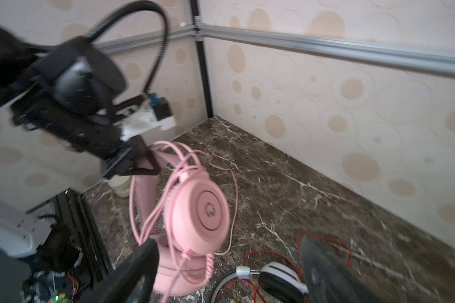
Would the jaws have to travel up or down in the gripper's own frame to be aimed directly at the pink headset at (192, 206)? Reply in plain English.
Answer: In the gripper's own frame, the vertical direction toward the pink headset at (192, 206) is down.
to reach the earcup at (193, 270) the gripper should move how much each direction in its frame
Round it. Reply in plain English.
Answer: To touch the earcup at (193, 270), the robot must shift its gripper 4 cm left, 14 cm down and 7 cm forward.
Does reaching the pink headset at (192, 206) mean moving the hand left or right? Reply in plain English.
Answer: The pink headset at (192, 206) is positioned to the gripper's left.
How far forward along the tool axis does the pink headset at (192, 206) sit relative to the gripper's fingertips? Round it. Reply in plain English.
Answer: The approach-axis offset between the TCP and the pink headset at (192, 206) is 11 cm.
